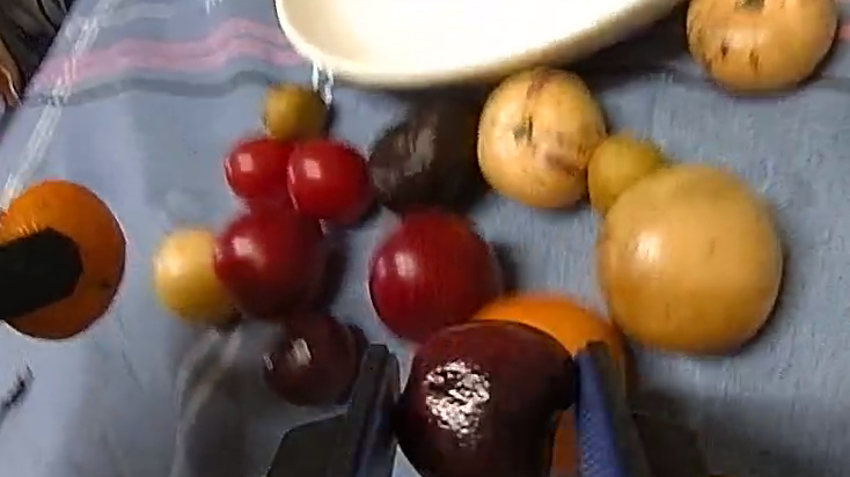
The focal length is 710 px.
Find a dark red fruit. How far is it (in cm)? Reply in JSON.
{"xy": [482, 412], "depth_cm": 10.6}
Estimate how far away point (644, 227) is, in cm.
16.3
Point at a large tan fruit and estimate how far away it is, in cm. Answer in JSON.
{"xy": [689, 258], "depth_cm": 15.6}
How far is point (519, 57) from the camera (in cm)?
20.9
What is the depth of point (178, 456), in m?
0.244
